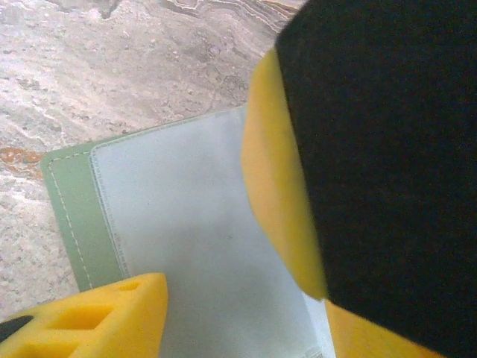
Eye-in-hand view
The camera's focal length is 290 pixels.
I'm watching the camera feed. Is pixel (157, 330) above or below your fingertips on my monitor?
below
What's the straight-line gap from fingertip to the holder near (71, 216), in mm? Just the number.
66
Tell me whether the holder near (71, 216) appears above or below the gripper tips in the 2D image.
above
